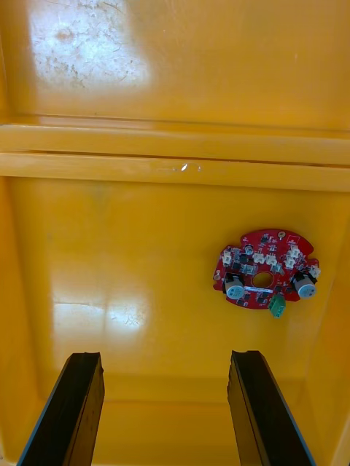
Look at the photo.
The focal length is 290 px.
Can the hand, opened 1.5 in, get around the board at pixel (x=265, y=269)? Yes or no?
No.
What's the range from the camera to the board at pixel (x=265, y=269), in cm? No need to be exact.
I'd say 26 cm.
